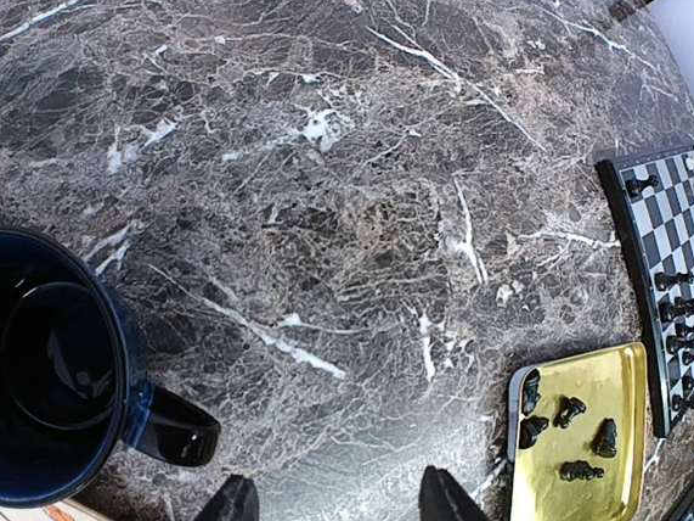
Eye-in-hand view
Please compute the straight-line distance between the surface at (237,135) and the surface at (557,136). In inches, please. 10.4 in
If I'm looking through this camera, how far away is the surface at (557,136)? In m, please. 0.319 m
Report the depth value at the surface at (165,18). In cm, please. 21.2 cm
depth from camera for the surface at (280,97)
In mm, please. 231 mm
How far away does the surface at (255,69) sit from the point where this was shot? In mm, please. 229 mm
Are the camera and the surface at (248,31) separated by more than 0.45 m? no
